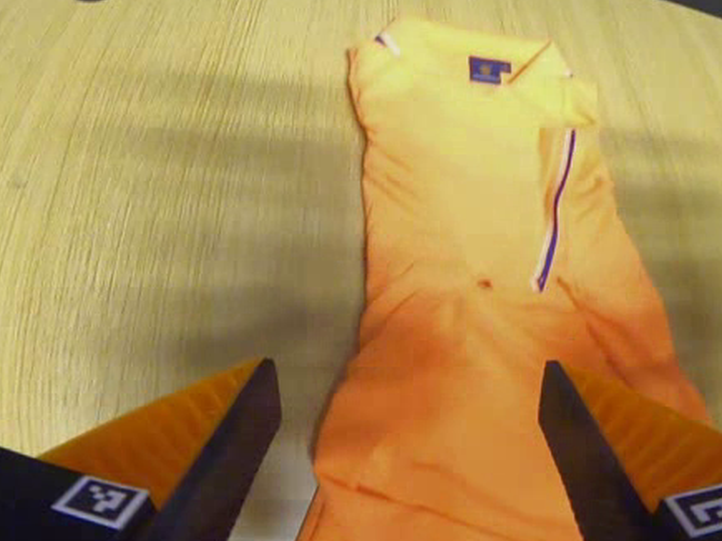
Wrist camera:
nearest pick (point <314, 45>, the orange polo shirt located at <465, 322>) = orange polo shirt located at <465, 322>
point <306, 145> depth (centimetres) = 37.8
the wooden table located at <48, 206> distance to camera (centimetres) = 32.9
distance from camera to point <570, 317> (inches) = 13.9
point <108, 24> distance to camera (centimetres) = 38.5
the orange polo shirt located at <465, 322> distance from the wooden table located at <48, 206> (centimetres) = 29.9
